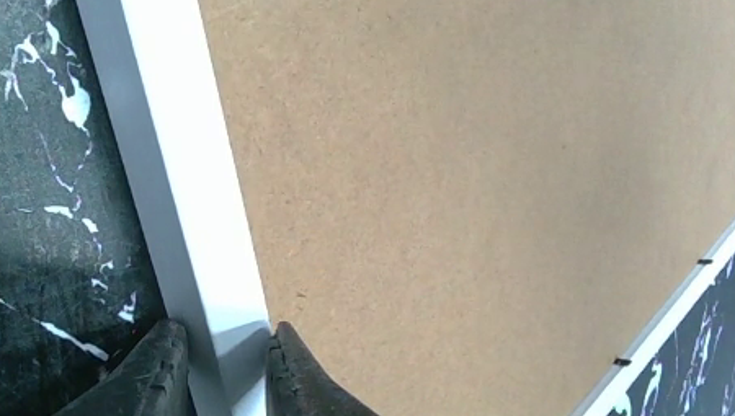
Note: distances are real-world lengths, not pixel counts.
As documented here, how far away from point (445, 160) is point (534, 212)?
5.8 centimetres

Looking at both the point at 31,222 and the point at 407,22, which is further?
the point at 407,22

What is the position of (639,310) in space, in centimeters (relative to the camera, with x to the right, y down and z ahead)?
(11.8, 4.6, 33.6)

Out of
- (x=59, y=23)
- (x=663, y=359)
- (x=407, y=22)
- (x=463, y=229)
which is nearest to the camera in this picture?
(x=59, y=23)

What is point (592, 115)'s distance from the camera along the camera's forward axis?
26.4 centimetres

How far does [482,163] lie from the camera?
0.698 feet

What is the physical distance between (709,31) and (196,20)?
0.933ft

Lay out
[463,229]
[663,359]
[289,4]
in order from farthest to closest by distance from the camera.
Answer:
[663,359]
[463,229]
[289,4]

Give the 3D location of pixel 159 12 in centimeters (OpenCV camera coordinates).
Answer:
(-3.5, -3.3, 11.7)

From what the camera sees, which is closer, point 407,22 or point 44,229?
point 44,229

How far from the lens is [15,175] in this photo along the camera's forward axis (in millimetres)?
113

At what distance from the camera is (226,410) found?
145mm

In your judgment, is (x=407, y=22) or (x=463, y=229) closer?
(x=407, y=22)

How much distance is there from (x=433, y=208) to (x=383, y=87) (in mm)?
40

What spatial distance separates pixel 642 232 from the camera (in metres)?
0.32

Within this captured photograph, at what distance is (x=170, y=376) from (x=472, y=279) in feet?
0.41

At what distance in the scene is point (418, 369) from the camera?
20.4 cm

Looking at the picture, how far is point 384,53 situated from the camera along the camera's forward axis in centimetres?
17.1

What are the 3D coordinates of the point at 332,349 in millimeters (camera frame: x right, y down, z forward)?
(-9, 35, 173)

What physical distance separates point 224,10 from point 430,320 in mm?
110

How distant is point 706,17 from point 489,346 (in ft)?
0.63

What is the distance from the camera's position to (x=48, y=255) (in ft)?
0.39

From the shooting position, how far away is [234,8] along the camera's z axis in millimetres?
134
